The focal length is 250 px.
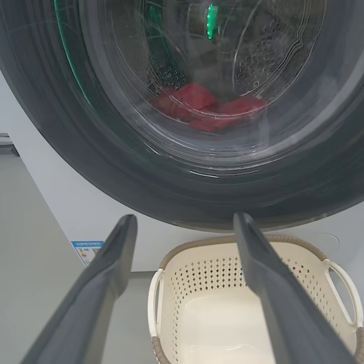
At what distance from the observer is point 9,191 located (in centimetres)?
63.5

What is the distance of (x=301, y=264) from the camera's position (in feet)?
1.289

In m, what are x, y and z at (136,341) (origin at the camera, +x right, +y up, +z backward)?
(-0.077, -0.273, -0.406)

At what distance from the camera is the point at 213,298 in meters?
0.468

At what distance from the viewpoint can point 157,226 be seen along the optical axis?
0.419 meters

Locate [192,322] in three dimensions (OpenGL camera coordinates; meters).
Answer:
(0.019, -0.254, -0.431)

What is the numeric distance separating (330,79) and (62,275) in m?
0.555

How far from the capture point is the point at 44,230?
555 millimetres

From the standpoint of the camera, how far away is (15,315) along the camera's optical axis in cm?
41.6

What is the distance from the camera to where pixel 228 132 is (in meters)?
0.360

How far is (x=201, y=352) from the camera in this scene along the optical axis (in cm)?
39.2

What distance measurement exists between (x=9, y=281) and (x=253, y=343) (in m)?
0.470

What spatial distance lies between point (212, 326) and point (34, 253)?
1.277 feet

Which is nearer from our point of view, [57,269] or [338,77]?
[338,77]

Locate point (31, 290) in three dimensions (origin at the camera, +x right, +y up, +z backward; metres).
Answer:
(-0.285, -0.207, -0.451)

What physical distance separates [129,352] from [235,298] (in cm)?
21.4

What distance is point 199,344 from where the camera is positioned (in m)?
0.404

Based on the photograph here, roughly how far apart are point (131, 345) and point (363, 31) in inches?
21.47

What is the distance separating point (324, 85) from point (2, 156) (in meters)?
0.850
